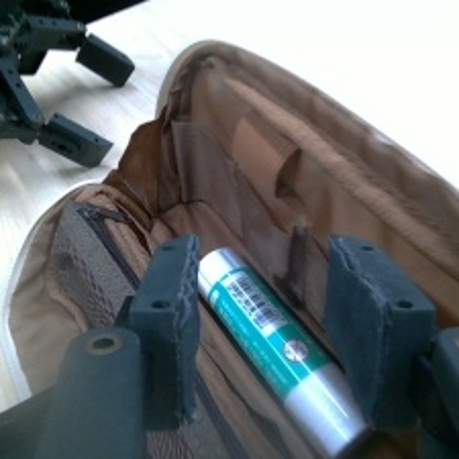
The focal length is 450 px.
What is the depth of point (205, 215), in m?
0.233
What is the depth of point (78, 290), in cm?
18.4
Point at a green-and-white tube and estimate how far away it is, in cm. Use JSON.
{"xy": [296, 368], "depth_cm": 15.9}
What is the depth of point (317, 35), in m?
0.368
